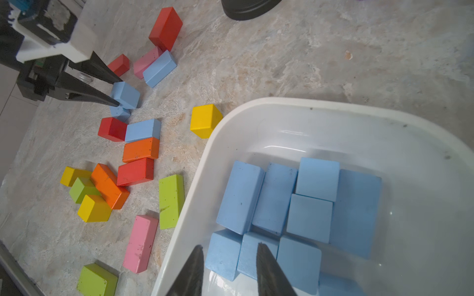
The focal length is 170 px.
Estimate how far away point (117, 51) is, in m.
0.40
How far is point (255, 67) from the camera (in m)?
0.23
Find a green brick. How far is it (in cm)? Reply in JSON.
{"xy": [171, 185], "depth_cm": 21.9}
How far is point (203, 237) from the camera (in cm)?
16.7
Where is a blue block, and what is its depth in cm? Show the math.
Position in the image: (246, 179)
Endpoints: (224, 193), (256, 202)
Size in the image = √((256 - 224)² + (202 - 193)²) = 33 px
True size ≈ 3.2 cm
Distance = focal length · true size / size in the image = 170 · 3.2 / 33 = 16.5 cm
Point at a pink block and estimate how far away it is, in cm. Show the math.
Position in the image: (144, 230)
Endpoints: (129, 241), (151, 247)
Size in the image = √((151 - 129)² + (247 - 241)²) = 23 px
True size ≈ 3.2 cm
Distance = focal length · true size / size in the image = 170 · 3.2 / 23 = 23.7 cm
